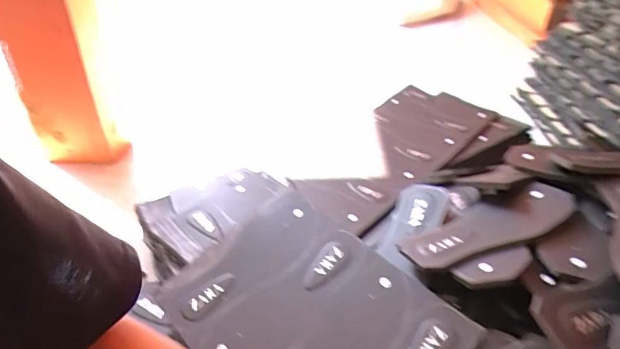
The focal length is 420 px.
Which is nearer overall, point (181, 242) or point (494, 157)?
point (181, 242)

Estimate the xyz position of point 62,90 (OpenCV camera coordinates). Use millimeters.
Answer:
(-550, -187, 936)

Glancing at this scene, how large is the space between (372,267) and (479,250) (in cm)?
13.7

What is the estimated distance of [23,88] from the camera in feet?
3.151

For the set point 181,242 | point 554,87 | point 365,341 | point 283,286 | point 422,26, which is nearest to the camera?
point 365,341

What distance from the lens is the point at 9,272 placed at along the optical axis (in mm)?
273

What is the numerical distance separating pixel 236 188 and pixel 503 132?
0.611 metres

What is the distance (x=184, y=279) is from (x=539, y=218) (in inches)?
19.48

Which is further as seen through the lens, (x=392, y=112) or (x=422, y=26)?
(x=422, y=26)

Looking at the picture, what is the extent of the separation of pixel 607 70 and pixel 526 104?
11.37 inches

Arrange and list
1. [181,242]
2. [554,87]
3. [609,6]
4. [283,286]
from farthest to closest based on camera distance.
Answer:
1. [554,87]
2. [609,6]
3. [181,242]
4. [283,286]

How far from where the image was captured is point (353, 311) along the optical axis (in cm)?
53.2

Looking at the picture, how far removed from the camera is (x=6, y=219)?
0.254m

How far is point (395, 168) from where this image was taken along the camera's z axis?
0.865m

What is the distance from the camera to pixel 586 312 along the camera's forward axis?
44.5 cm

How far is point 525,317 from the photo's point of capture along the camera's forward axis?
53.7 cm

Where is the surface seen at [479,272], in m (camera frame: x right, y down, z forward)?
(0.205, 0.119, 0.510)

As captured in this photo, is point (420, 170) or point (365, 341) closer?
point (365, 341)

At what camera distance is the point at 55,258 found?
27.6 cm

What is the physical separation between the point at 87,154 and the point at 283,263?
0.682 m

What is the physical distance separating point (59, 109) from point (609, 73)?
1232mm

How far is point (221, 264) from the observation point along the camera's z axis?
59.3cm

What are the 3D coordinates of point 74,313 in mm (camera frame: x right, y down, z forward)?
(-165, 97, 295)
